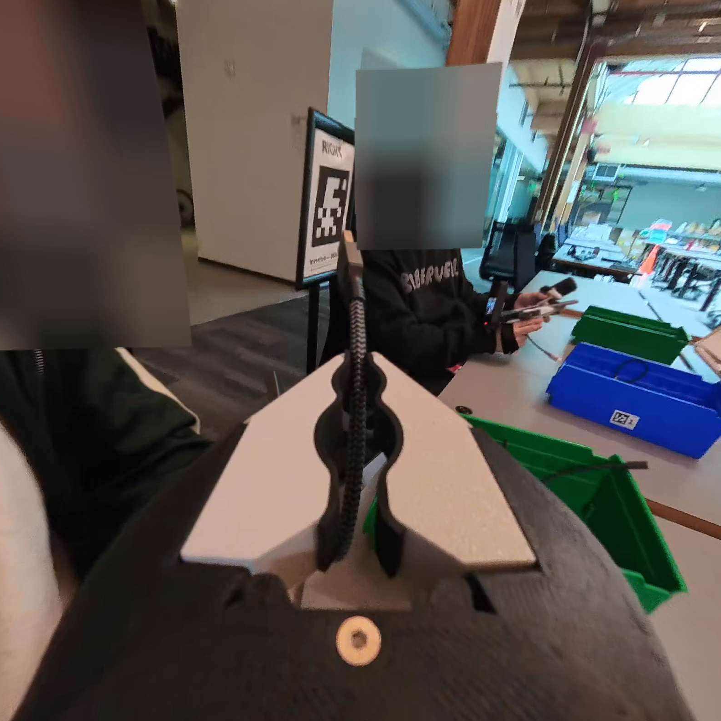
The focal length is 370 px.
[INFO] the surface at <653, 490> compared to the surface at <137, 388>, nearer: the surface at <137, 388>
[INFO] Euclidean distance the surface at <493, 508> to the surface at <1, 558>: 0.402 m
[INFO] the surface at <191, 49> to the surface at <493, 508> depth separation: 4.050 m
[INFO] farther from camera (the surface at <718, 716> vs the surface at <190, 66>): the surface at <190, 66>
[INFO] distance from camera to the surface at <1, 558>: 0.283 m
